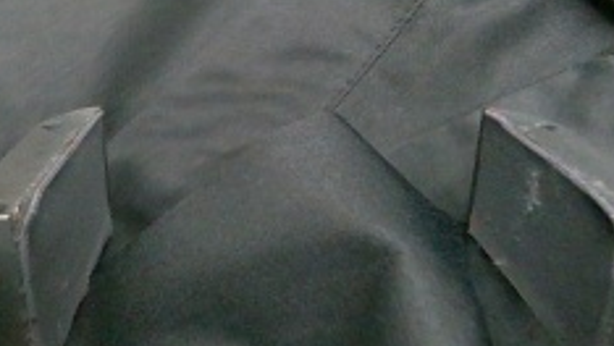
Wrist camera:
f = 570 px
The camera depth at the shirt seen at (268, 260) is 0.120 m.
The camera depth at point (518, 74) is 0.178 m.
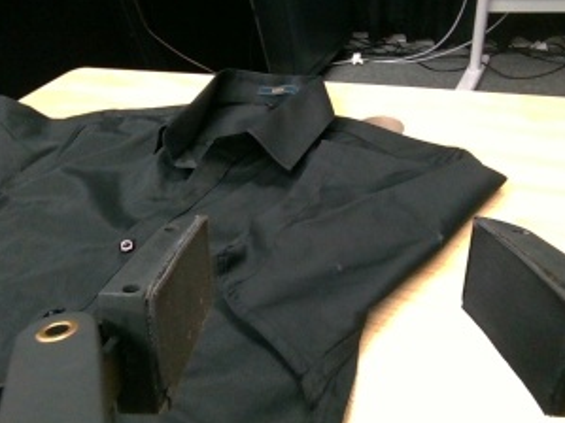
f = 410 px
The camera depth at the shirt seen at (91, 216) is 0.356 m.
The camera depth at point (290, 274) is 0.252 m.
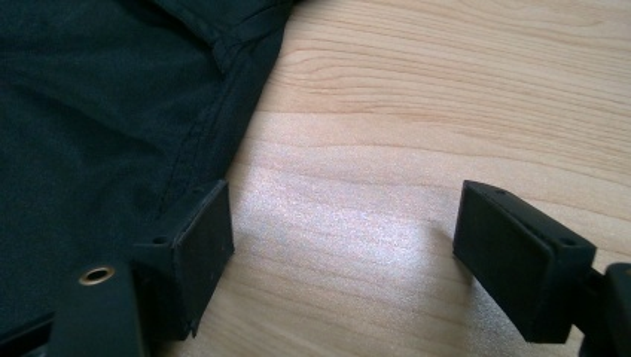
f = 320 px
The camera depth at point (311, 87) is 0.139 m.
The camera depth at the shirt seen at (95, 127) is 0.107 m.
